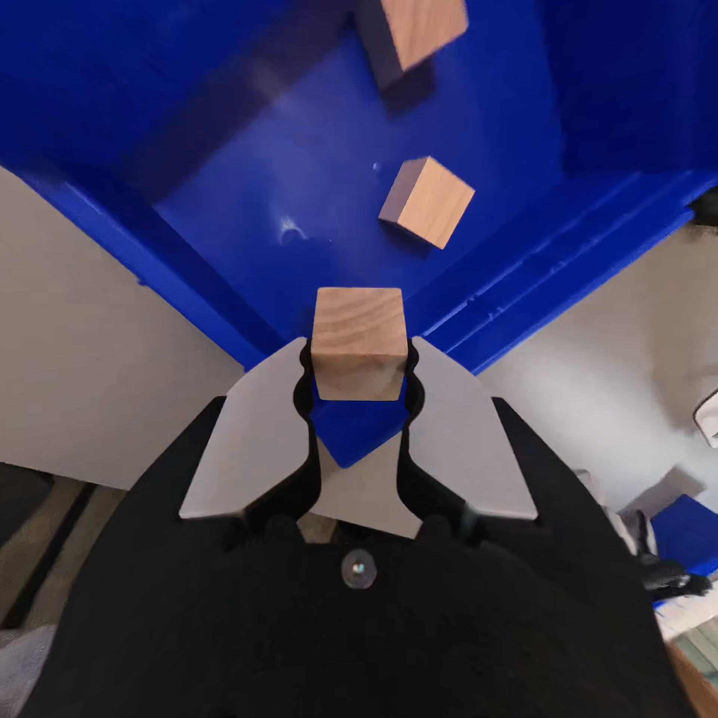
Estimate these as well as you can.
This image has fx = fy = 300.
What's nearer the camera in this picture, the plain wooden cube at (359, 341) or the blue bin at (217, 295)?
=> the plain wooden cube
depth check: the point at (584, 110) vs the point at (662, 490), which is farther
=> the point at (662, 490)
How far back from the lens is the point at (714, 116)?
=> 15.6cm
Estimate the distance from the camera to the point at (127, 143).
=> 16.0cm
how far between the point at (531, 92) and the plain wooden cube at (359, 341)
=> 22.8cm
